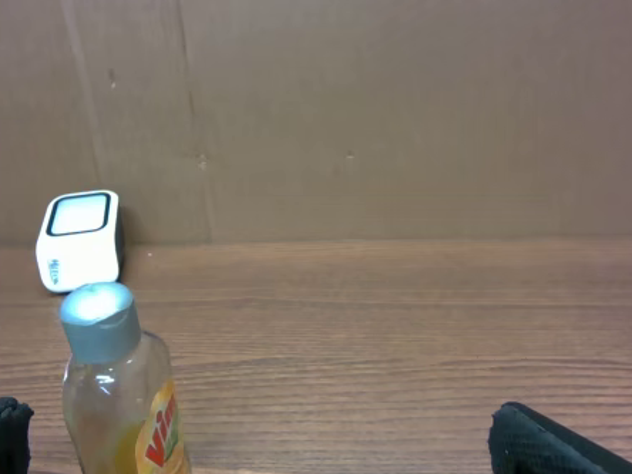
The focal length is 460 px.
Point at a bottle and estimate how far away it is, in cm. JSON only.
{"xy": [121, 412], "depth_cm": 20.2}
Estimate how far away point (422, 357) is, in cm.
39.9
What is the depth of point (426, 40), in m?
0.518
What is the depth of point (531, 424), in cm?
8.2
